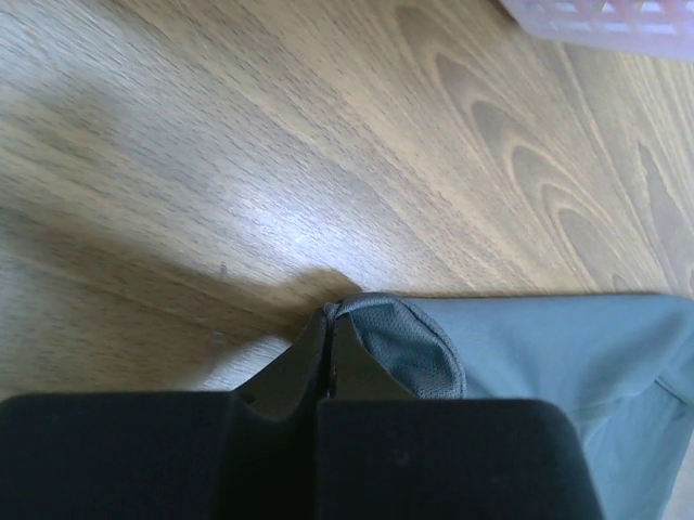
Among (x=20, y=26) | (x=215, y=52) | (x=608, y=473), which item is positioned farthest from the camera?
(x=608, y=473)

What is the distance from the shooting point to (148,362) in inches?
4.94

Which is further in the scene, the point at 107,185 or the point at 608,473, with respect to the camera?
the point at 608,473

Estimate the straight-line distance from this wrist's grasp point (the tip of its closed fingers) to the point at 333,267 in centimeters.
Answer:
1.9

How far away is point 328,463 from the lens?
1.19 inches

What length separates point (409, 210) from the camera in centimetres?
17.0

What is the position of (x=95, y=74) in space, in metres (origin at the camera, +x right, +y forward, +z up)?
(-0.062, 0.102, 0.046)

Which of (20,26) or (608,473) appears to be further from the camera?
(608,473)

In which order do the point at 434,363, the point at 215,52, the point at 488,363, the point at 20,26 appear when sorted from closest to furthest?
1. the point at 20,26
2. the point at 215,52
3. the point at 434,363
4. the point at 488,363

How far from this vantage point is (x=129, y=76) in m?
0.11

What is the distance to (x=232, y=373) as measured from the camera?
0.466 ft

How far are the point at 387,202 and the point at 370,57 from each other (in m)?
0.05

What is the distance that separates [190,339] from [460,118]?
13.3 cm

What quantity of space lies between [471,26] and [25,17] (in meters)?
0.14

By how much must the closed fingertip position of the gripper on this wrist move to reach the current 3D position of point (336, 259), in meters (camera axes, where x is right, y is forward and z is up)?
(0.002, 0.006, 0.021)

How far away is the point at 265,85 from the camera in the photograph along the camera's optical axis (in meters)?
0.13

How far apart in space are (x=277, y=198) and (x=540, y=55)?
0.14 m

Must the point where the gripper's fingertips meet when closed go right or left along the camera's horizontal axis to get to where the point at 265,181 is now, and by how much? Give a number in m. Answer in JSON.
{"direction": "left", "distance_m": 0.020}

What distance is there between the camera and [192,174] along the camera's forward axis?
12.0cm

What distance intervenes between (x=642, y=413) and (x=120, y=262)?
47.6 centimetres

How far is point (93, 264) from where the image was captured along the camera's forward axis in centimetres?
11.1

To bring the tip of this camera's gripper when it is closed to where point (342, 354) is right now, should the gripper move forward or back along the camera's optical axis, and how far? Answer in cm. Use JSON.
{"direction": "back", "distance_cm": 4.9}

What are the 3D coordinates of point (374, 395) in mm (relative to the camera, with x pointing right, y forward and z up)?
(5, 77, -24)

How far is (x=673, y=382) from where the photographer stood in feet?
1.36

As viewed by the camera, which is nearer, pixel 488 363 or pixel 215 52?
pixel 215 52

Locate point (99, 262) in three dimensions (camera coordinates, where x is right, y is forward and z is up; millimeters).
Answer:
(-67, 112, 1)

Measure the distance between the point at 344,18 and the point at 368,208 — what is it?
0.06 metres
